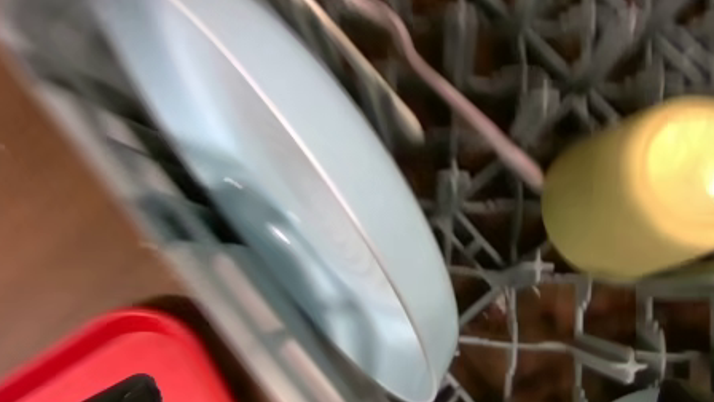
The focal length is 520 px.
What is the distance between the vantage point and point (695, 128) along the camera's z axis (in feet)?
0.586

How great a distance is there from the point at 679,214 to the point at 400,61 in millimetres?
171

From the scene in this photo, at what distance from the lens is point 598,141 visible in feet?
0.703

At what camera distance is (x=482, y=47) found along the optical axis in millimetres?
314

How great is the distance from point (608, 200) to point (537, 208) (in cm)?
7.7

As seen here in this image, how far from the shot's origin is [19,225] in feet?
1.160

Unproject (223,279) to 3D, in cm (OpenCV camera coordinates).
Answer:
(-5.8, 3.5, 23.4)

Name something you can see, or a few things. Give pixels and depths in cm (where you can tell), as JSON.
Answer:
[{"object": "white utensil", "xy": [431, 70], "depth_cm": 28.5}, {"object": "yellow-green cup", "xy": [660, 189], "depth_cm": 17.7}, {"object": "light blue plate", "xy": [287, 181]}]

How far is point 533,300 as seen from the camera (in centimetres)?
28.0

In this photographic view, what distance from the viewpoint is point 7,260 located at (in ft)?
1.151

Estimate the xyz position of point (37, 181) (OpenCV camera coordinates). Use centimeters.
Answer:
(-20.7, -1.3, 35.7)

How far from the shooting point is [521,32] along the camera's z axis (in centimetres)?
30.1

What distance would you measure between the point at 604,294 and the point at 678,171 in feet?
0.412

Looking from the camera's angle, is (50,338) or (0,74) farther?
(0,74)

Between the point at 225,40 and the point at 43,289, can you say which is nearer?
the point at 225,40

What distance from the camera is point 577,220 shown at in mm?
225

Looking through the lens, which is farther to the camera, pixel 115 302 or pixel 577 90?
pixel 115 302

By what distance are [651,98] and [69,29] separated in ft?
1.062
